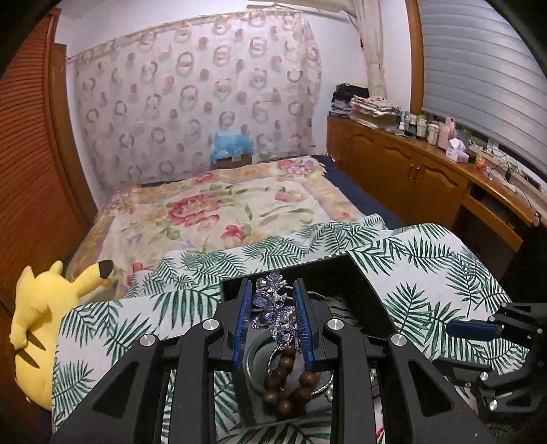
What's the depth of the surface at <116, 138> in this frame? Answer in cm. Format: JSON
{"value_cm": 136}
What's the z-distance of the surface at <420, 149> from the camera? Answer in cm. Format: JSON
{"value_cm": 99}
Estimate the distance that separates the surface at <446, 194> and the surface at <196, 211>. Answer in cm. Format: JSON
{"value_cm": 135}
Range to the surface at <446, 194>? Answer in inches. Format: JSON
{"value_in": 35}
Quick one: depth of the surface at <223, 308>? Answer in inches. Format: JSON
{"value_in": 4}
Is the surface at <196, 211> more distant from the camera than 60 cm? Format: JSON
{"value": true}
